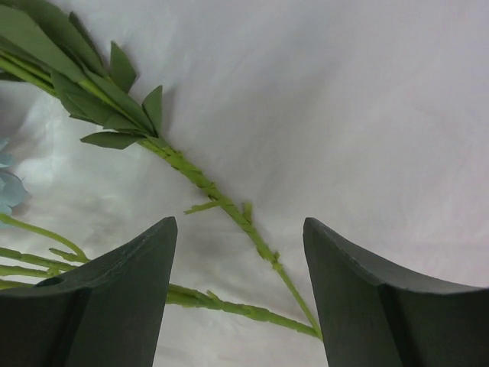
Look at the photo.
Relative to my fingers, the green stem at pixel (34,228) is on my left.
